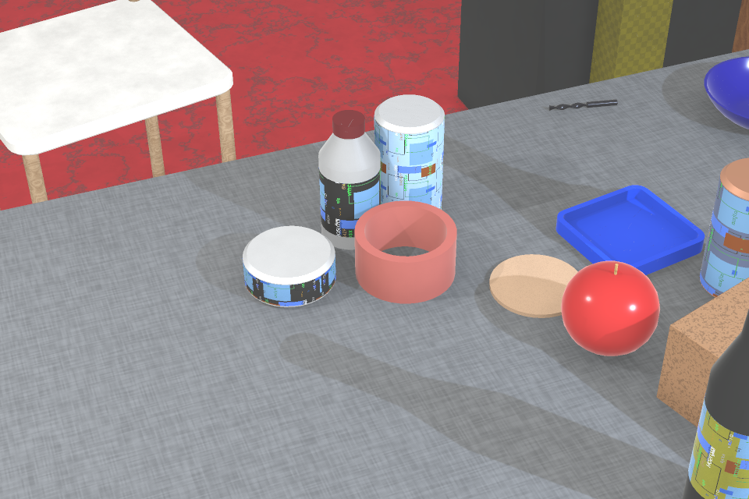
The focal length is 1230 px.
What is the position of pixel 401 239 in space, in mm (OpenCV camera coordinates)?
(26, -9, 1186)

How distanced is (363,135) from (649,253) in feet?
0.971

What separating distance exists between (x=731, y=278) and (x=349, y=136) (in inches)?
14.37

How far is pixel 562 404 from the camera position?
1.023 meters

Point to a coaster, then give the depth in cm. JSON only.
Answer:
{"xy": [531, 284], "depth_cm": 113.8}

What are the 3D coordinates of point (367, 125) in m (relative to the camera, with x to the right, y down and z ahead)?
(-0.018, -0.302, 3.017)

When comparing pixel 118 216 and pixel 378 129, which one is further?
pixel 118 216

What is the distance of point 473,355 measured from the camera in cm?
106.9

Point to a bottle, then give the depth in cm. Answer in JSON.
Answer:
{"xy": [347, 178], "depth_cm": 113.6}

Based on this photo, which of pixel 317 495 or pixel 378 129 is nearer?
pixel 317 495

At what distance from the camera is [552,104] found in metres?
1.395

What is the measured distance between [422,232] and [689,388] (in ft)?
1.004

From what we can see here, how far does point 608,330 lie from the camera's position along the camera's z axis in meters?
1.022

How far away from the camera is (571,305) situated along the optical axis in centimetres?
103.9

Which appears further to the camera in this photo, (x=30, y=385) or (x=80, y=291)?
(x=80, y=291)

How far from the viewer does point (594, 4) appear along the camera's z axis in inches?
102.68

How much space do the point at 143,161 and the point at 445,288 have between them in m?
1.880

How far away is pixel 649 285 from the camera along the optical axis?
1.039m

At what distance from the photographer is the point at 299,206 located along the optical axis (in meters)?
1.244
